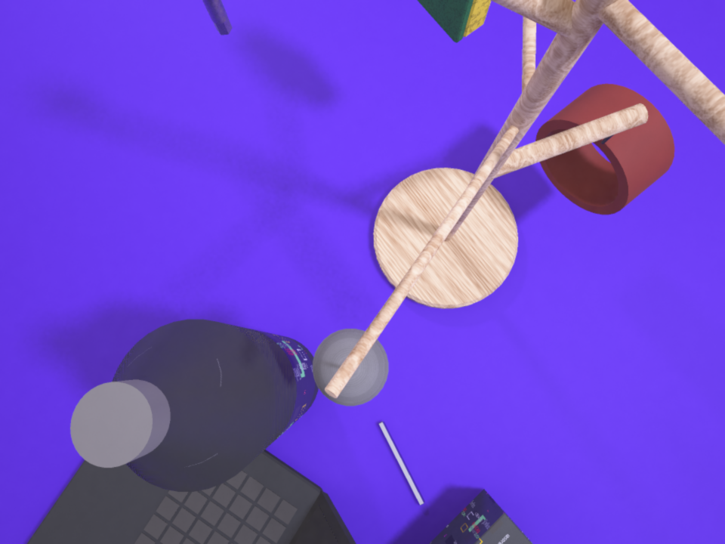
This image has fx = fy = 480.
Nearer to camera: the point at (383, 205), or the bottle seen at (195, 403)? The bottle seen at (195, 403) sits closer.
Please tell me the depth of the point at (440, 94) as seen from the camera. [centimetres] 53.1 centimeters.
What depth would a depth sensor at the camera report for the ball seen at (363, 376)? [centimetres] Its depth is about 23.3 centimeters.
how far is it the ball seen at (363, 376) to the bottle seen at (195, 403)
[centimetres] Approximately 7.7 centimeters.
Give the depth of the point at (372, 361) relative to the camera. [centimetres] Depth: 23.6 centimeters.
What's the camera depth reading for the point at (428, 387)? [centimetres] Close to 47.8 centimeters.
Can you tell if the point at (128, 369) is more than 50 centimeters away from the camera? nope
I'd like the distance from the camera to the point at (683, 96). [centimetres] Its depth is about 15.5 centimeters.
